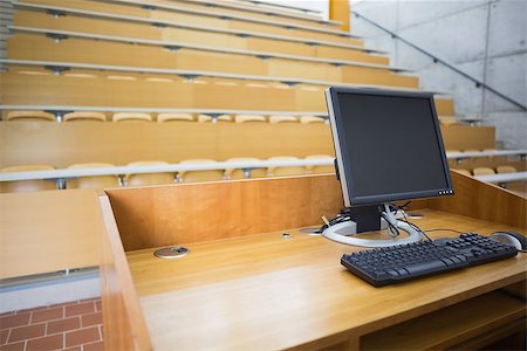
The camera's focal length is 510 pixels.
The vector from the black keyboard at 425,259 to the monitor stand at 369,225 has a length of 1 ft.
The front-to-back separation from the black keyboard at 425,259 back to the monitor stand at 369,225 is 1 ft.
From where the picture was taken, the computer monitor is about 5 ft away.
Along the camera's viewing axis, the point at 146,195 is 5 ft out.
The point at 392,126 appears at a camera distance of 5 ft.
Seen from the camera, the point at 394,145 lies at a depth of 5 ft.
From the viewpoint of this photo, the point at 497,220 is 5 ft away.
